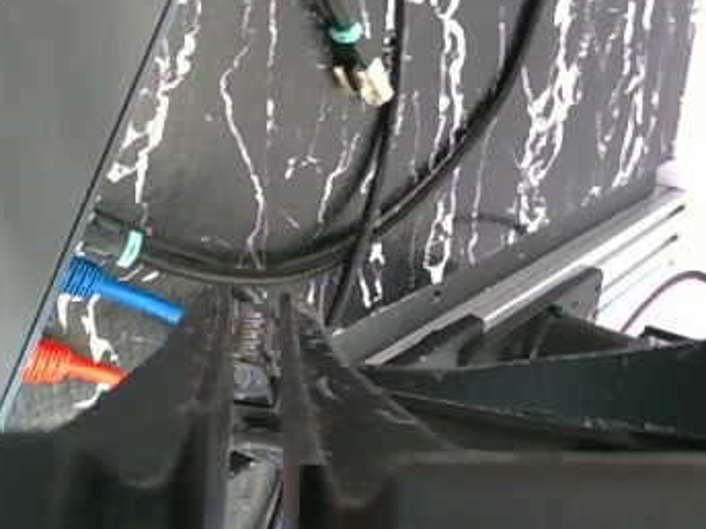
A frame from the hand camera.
the orange plug horizontal side vs hand:
left
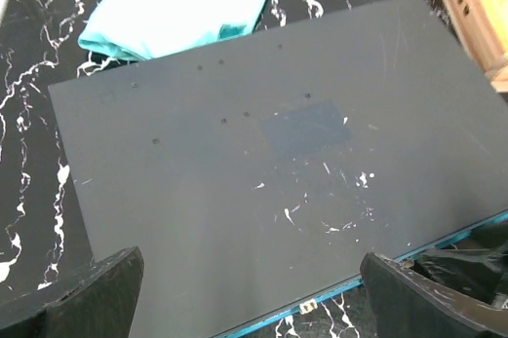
the cloth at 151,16 horizontal side vs hand:
left
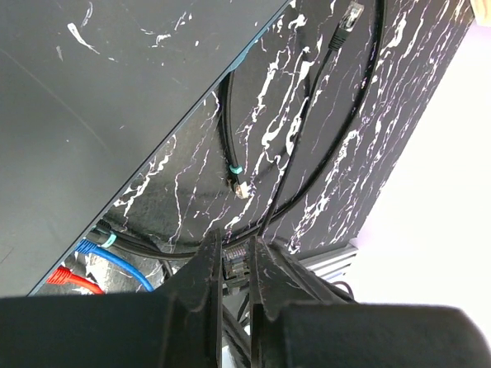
the plug at 349,16 horizontal side vs hand:
right
